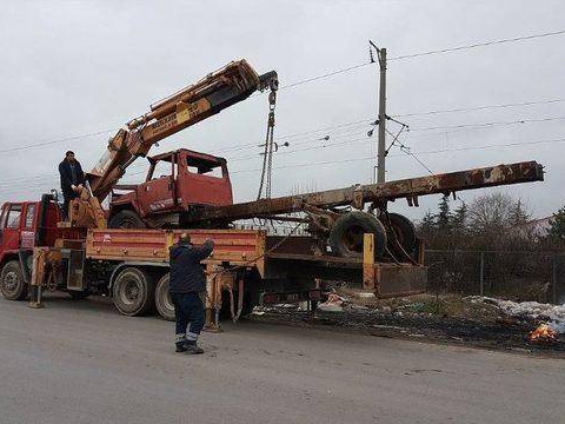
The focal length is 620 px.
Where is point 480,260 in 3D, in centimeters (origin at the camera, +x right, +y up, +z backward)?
(620, -153, -1950)

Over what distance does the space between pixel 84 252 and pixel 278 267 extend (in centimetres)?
472

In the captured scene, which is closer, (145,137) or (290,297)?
(290,297)

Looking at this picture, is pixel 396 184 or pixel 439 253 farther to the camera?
pixel 439 253

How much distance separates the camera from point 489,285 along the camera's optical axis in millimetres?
19655

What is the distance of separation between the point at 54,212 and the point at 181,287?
7.39 meters

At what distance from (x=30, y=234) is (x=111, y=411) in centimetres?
1012

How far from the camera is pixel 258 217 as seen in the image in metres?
11.7

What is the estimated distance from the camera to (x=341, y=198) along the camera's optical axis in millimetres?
10225

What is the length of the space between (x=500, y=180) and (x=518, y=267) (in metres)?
11.5

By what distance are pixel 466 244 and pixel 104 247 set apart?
13.1 meters

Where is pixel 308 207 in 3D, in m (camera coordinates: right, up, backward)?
(0.44, 0.07, -10.40)

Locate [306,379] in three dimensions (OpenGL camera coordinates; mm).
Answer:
(258, -1801, -6624)

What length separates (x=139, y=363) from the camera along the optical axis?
7148 mm

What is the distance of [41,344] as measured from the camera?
8101 millimetres

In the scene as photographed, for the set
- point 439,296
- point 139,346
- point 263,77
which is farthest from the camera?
point 439,296

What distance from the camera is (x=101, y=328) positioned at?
32.8 feet

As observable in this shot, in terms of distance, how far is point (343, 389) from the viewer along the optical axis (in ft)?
20.5

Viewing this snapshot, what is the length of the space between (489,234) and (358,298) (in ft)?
24.0

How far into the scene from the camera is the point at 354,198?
33.0ft

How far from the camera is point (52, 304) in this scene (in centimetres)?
1367

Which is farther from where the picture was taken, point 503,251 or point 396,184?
point 503,251

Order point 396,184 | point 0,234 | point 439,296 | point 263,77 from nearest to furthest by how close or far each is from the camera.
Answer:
point 396,184, point 263,77, point 0,234, point 439,296
